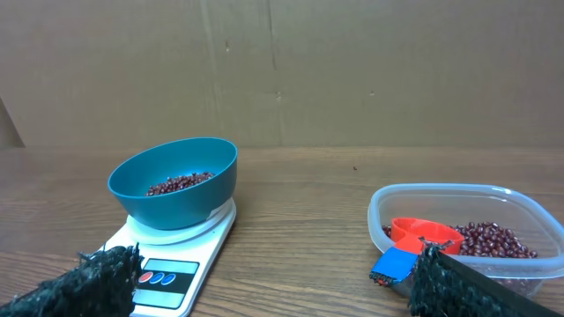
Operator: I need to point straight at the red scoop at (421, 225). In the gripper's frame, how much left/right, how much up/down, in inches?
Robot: You'd move 5.8 in to the right and 4.6 in down.
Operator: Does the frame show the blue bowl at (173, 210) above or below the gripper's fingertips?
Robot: In the frame, the blue bowl at (173, 210) is above the gripper's fingertips.
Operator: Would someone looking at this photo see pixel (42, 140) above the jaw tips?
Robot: Yes.
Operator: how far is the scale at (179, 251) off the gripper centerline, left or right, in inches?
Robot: Around 4.8 in to the left.
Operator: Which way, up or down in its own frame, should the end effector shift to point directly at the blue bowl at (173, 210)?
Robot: The gripper should go down.
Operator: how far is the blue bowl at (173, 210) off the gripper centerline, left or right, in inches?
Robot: Around 4.8 in to the left.
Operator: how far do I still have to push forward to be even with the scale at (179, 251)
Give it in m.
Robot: Approximately 0.190 m.
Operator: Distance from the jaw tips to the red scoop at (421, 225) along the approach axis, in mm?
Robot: Looks like 168 mm.
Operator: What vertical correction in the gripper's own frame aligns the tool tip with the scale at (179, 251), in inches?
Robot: In the tool frame, the vertical correction needed to align with the scale at (179, 251) is 6.8 in down.
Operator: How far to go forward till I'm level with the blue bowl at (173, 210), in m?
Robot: Estimated 0.196 m.
